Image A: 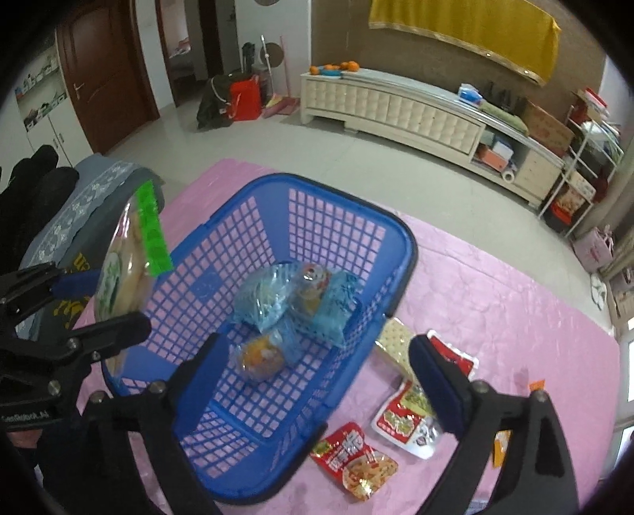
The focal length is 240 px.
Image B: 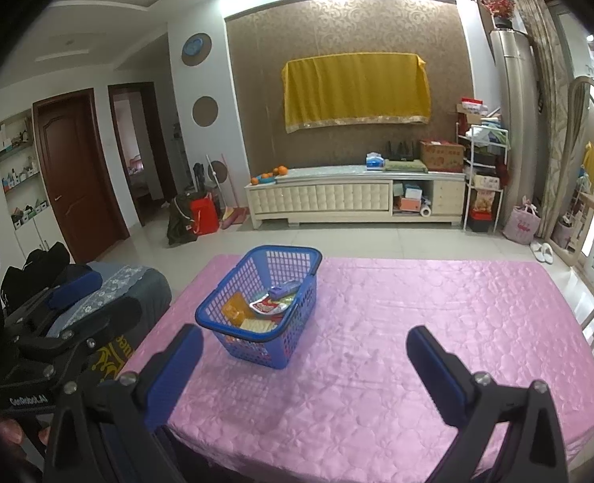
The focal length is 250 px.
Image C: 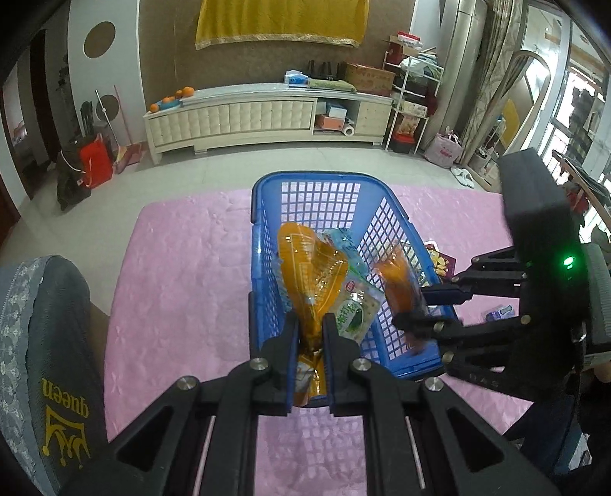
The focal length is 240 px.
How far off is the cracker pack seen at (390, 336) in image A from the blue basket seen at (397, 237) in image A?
4.6 in.
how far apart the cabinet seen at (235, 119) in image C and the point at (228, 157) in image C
10.4 in.
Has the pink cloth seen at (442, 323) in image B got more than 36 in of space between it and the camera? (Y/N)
N.
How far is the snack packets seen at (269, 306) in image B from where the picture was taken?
19.0 in.
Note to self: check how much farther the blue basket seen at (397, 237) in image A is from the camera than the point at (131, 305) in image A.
4.5 in.
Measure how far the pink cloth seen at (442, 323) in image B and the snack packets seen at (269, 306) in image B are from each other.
14.7 in.
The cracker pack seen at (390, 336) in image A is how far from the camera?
10.2 in.
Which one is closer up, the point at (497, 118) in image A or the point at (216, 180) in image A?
The point at (216, 180) in image A.
